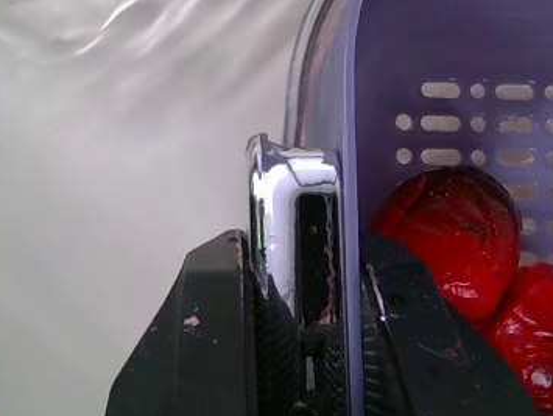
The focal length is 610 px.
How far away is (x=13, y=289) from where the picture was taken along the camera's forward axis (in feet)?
0.584

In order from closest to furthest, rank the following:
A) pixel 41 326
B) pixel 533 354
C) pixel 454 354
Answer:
pixel 454 354
pixel 533 354
pixel 41 326

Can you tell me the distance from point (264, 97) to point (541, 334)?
0.326ft

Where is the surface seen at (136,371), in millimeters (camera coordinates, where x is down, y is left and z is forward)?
(17, 15, 65)

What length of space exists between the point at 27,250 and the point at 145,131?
5.0 centimetres

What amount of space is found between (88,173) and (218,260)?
11.3cm

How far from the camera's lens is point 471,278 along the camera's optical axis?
128 mm

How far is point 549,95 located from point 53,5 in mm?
141

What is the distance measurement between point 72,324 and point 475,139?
4.85 inches

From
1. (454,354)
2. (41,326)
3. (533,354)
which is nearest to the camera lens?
(454,354)

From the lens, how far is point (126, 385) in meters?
0.064

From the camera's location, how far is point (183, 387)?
0.204ft

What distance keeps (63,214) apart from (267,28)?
83 millimetres

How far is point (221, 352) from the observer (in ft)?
0.214

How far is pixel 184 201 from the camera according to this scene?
182mm

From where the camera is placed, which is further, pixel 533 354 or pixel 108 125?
pixel 108 125

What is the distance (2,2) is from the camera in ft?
0.590

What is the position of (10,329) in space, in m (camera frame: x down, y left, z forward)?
(0.036, 0.079, 0.178)

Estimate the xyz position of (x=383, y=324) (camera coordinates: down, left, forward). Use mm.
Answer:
(13, -12, 69)

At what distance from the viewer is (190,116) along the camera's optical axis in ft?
0.602

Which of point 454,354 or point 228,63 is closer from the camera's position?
point 454,354

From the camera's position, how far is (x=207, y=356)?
0.065m

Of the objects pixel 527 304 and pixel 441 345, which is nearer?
pixel 441 345
